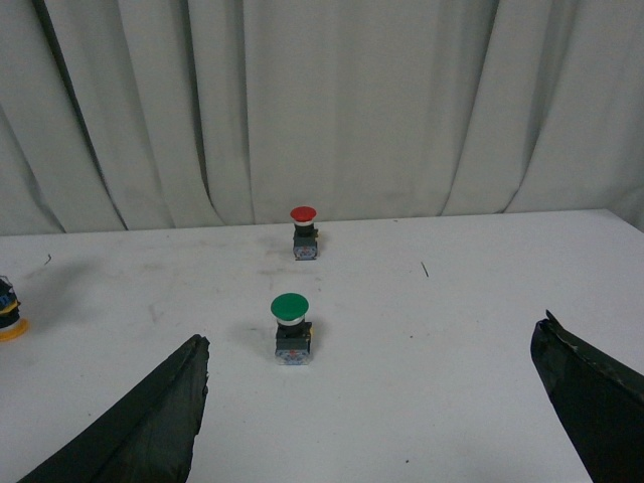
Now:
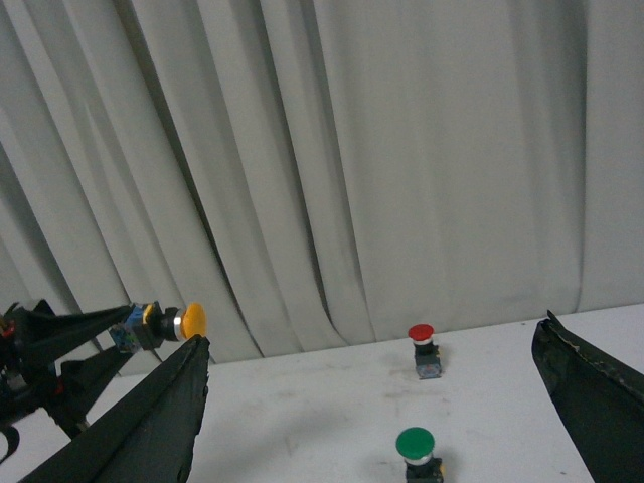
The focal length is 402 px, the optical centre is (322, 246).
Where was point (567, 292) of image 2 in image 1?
[437, 195]
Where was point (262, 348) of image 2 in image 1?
[125, 218]
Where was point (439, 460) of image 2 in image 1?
[309, 324]
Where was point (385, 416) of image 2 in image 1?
[259, 289]
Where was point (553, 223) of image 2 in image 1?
[441, 127]
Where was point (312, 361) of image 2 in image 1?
[184, 237]
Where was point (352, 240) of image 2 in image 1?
[244, 109]
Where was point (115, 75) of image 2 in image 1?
out of view
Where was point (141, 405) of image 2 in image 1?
on the gripper
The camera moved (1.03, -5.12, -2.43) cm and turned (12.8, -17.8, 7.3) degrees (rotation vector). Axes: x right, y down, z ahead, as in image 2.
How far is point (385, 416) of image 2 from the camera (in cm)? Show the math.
Same point in image 1: (259, 289)
Lens distortion: small
Without the rotation = (259, 289) rotated by (-12.8, 17.8, -7.3) degrees = (397, 384)
Parallax in y = 384 - 416 = -32 px
Pixels from centre = 384 - 246 = 138 px
Depth = (focal length × move down - pixels from centre × move ahead) / parallax = (402 × (-5.12) - 138 × (-2.43)) / (-32) = (-2058.24 - (-335.34)) / (-32) = -1722.9 / (-32) = 53.8 cm
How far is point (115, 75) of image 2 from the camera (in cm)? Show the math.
Same point in image 1: out of view, so can't triangulate
Depth ≈ 61.6 cm
